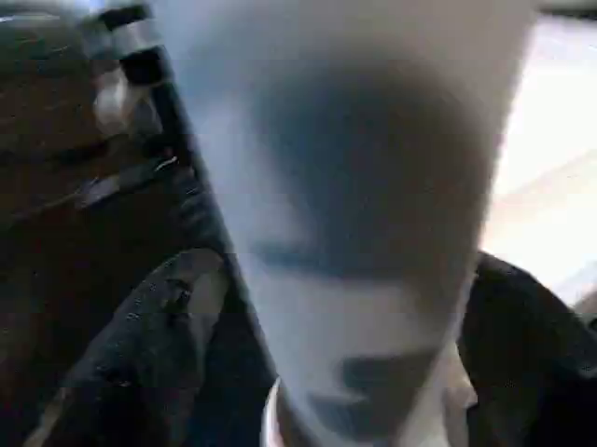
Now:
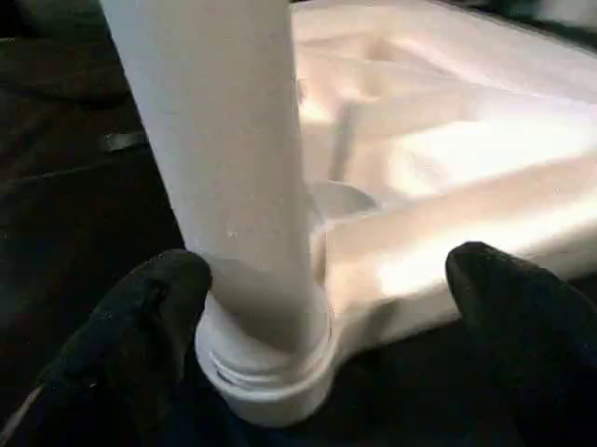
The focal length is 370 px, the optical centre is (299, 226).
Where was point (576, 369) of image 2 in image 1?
on the gripper
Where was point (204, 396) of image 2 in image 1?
out of view
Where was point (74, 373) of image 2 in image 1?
on the gripper
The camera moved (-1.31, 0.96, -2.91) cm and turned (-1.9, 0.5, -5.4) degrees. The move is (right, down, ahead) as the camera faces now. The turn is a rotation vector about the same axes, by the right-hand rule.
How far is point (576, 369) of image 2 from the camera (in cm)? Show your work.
Match in image 1: it moves with the camera, so can't triangulate
Depth: about 6.0 cm
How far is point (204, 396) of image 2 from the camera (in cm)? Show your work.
Match in image 1: out of view, so can't triangulate
Depth: about 16.8 cm
